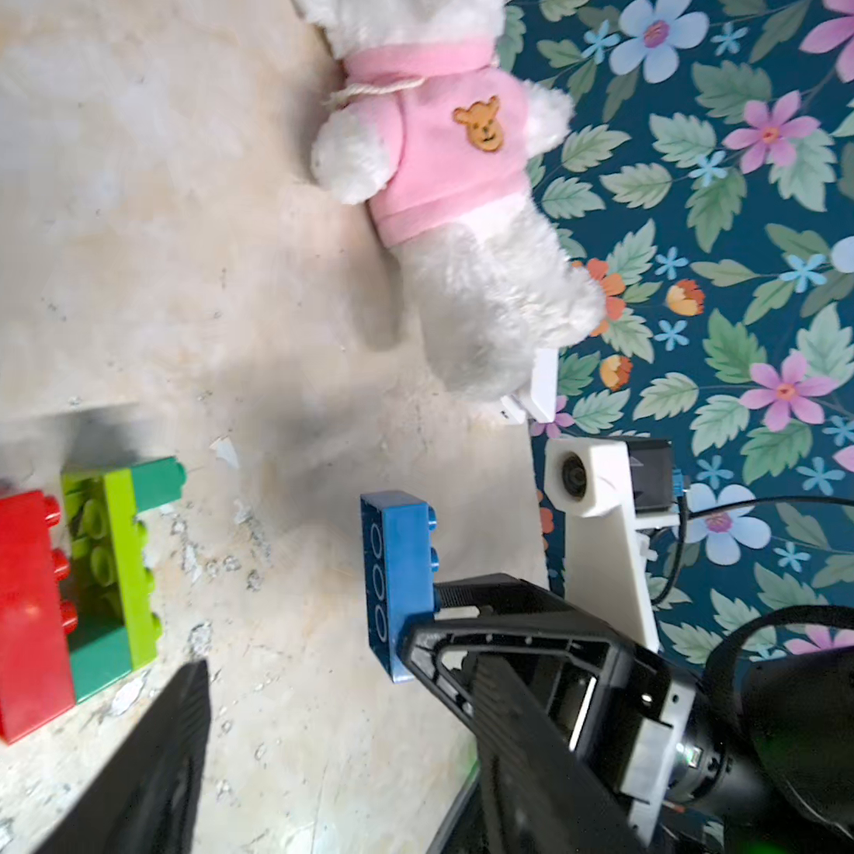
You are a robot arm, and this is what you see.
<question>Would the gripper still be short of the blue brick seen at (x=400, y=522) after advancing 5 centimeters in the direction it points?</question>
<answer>Yep</answer>
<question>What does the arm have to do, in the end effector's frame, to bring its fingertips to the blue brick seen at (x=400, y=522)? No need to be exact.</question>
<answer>It's 0.02 meters to the right, 0.04 meters down and 0.08 meters forward.</answer>
